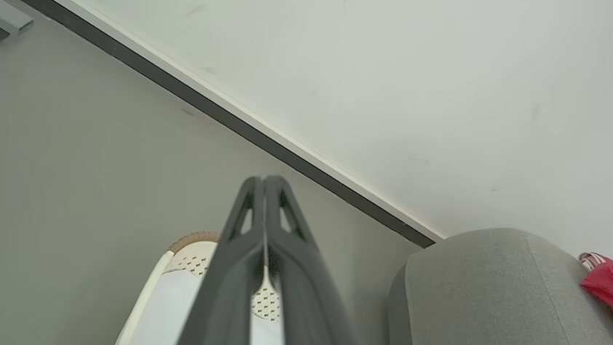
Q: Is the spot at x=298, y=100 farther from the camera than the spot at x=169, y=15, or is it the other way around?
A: spot at x=298, y=100
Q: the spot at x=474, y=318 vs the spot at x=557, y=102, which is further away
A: spot at x=557, y=102
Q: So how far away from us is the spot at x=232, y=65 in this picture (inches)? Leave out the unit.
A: 28.0
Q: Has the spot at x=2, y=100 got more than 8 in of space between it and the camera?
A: Yes
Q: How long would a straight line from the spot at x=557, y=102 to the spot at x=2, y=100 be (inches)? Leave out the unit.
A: 39.3
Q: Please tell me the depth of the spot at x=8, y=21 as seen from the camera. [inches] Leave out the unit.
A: 19.5
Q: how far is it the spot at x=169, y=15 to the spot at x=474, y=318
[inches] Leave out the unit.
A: 29.3
